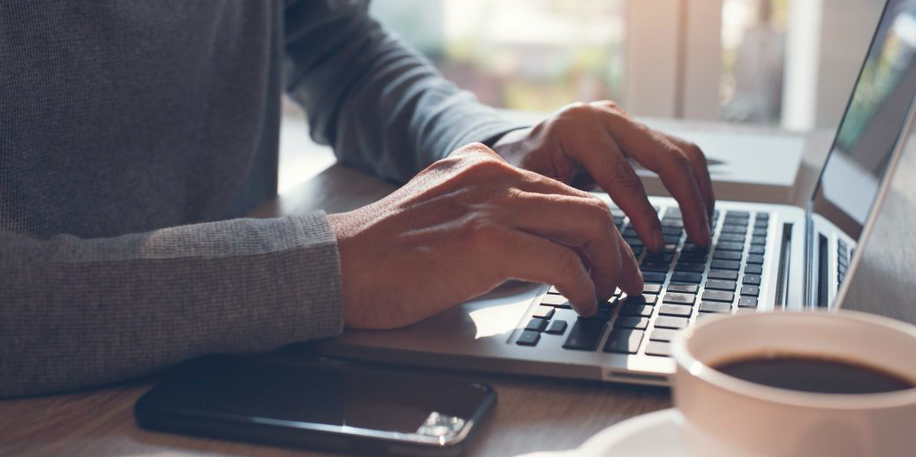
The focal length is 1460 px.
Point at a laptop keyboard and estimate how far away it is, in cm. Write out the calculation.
Position in the image: (667, 287)
Edge pixels: (521, 345), (766, 240)
Span in the image = sqrt((766 - 521)**2 + (345 - 240)**2) = 267 px
True span ~ 19.0 cm
Depth = focal length * true span / span in the image = 1460 * 19.0 / 267 = 103.9 cm
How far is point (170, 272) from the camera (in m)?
0.962
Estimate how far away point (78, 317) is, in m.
0.950
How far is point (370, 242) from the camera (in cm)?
99.7
